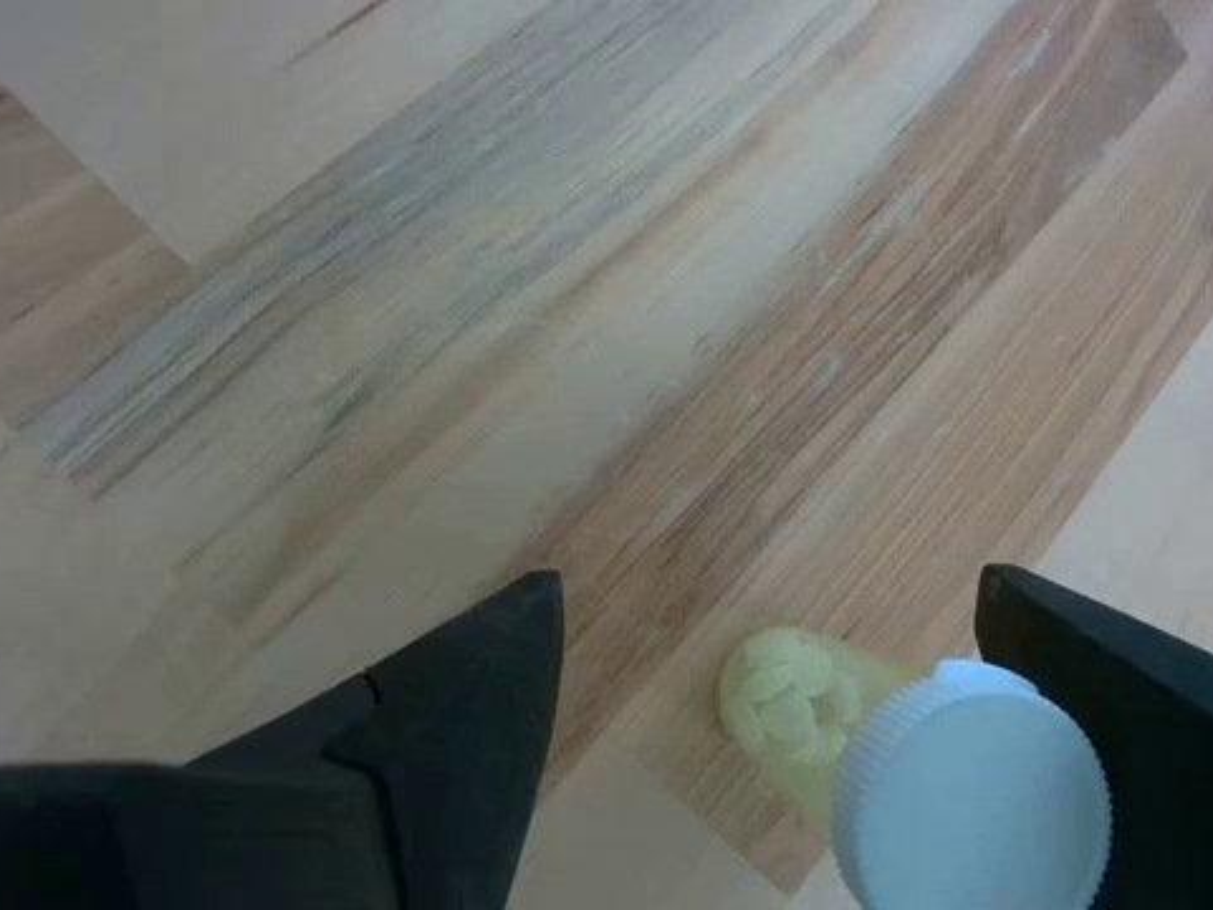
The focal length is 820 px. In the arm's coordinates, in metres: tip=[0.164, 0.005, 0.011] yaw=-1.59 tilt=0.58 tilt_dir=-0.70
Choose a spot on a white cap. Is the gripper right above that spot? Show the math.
White cap: at (971, 792)
Spot straight below the gripper: (703, 594)
Offset right in the image ≈ -0.002 m
Offset up in the image ≈ -0.013 m
Image right, in the arm's axes = (cos(yaw), sin(yaw)) = (cos(-1.59), sin(-1.59)) = (-0.019, -1.000)
Image up, in the arm's axes = (-sin(yaw), cos(yaw)) = (1.000, -0.019)
Move = offset right × image right + offset up × image up = -0.002 × (-0.019, -1.000) + (-0.013) × (1.000, -0.019) = (-0.013, 0.002) m
New position = tip + move = (0.164, 0.005) + (-0.013, 0.002) = (0.151, 0.007) m
Length of the move = √((-0.013)² + 0.002²) = 0.013 m
Lined up (within 0.02 m)? 0.013 < 0.02, so yes
